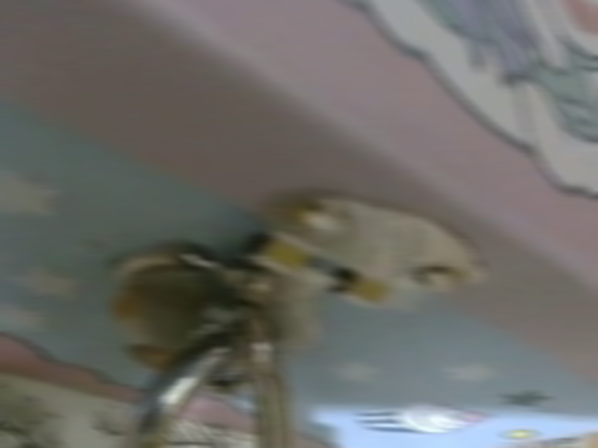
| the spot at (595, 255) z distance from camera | 0.07m |
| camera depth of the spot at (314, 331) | 0.08m |
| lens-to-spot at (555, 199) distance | 0.07m |
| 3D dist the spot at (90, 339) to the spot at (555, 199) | 0.06m |
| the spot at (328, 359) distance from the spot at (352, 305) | 0.02m |
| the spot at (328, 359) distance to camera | 0.09m |
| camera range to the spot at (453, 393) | 0.10m |
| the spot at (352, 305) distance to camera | 0.08m |
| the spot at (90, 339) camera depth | 0.09m |
